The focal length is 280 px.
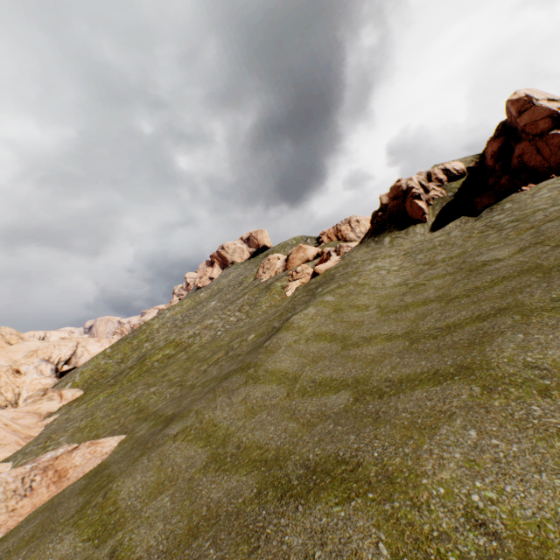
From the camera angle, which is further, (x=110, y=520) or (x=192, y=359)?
(x=192, y=359)

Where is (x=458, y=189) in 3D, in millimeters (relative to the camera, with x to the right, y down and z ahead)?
(17349, -8824, 27281)

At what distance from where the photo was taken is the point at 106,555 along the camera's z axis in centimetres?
575

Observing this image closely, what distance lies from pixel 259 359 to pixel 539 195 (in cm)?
2167

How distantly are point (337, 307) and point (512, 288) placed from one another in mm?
8452

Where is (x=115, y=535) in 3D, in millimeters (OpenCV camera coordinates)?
(-3710, 5768, 6332)

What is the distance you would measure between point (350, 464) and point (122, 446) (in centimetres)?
1381

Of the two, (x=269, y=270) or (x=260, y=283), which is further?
(x=269, y=270)

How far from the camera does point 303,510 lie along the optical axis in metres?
4.08

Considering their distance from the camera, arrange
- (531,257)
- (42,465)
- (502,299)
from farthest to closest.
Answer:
(42,465), (531,257), (502,299)

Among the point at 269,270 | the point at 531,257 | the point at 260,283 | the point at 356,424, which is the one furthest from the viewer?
the point at 269,270

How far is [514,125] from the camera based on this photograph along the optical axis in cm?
2358

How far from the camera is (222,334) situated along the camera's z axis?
4119 cm

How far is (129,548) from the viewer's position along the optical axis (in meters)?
5.62

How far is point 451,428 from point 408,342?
511 centimetres

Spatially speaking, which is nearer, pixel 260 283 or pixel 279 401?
pixel 279 401

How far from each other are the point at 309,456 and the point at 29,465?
1577cm

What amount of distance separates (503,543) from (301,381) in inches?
295

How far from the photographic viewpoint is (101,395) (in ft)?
121

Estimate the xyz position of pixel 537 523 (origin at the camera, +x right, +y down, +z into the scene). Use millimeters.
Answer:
(2527, 2390, 2746)

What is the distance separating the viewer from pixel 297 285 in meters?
51.6

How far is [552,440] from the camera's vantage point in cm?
347

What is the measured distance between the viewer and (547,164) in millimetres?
21219
